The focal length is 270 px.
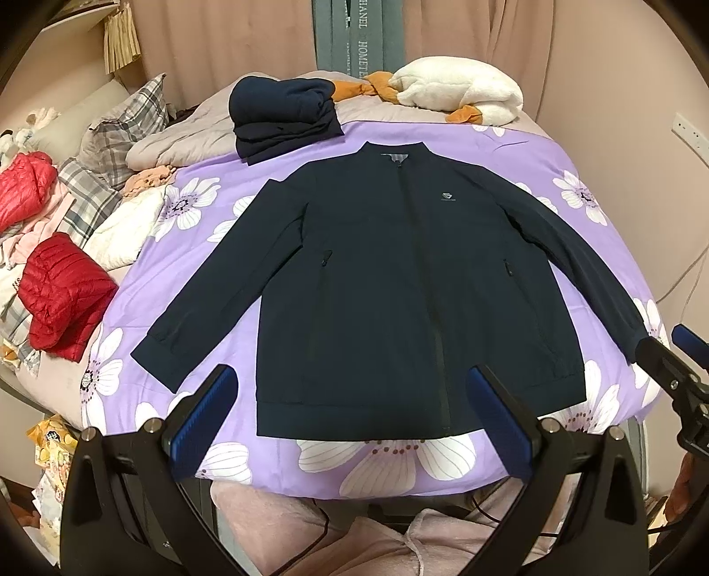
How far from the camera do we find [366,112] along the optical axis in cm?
71.2

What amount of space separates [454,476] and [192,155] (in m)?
1.03

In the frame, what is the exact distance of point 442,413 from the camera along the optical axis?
0.985 feet

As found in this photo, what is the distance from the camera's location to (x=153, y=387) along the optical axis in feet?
1.05

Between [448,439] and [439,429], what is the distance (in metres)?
0.02

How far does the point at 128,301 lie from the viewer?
418 mm

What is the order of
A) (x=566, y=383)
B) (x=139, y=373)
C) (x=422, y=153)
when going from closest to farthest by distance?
(x=566, y=383)
(x=139, y=373)
(x=422, y=153)

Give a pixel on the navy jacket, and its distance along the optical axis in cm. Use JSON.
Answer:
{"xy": [399, 284], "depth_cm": 41.4}

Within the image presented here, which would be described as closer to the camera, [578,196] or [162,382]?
[162,382]

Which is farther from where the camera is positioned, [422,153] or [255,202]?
[422,153]

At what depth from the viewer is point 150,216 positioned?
52.5cm

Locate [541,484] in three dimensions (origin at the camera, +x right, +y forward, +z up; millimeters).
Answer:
(46, 42, -48)

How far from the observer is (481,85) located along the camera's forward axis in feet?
2.01

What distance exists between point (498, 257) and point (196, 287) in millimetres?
537

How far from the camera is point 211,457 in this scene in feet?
0.89

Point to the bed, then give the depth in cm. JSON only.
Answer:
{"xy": [554, 160], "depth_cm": 63.7}

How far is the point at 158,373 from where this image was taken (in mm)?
319

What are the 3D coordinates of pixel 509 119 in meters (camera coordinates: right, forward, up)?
(0.542, 0.705, 0.597)

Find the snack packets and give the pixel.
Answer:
(53, 443)

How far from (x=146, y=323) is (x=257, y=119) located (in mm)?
623
